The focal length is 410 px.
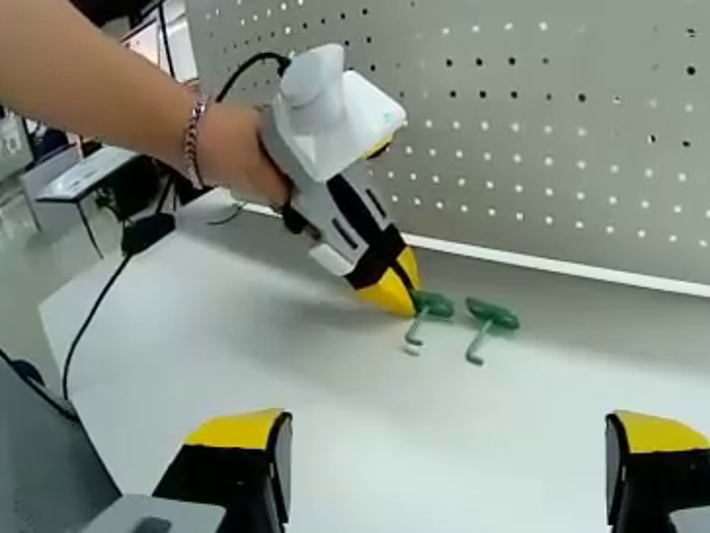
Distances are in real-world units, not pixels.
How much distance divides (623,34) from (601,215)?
14.1 cm

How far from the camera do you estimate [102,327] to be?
0.421 m

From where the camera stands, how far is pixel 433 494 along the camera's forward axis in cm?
20.0

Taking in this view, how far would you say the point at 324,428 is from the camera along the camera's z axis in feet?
0.841

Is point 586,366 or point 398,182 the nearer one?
point 586,366

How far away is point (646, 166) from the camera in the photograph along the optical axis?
23.0cm

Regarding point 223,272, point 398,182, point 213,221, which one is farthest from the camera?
point 213,221

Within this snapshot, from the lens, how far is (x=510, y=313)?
28.3 cm

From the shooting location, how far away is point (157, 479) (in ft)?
0.790

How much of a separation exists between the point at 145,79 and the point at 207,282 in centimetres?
25.2

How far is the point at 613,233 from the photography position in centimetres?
27.5

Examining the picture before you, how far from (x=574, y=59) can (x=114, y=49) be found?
325 mm

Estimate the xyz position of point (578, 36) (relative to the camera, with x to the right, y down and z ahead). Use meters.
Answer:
(0.143, -0.153, 0.212)

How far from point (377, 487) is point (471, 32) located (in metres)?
0.311

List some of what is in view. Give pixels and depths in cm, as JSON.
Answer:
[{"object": "pegboard", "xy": [631, 77], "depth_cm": 20.4}]

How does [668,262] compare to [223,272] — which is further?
[223,272]

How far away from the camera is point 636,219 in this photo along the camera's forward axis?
255 mm

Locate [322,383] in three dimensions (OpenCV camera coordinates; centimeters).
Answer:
(-2.5, 8.4, 29.1)
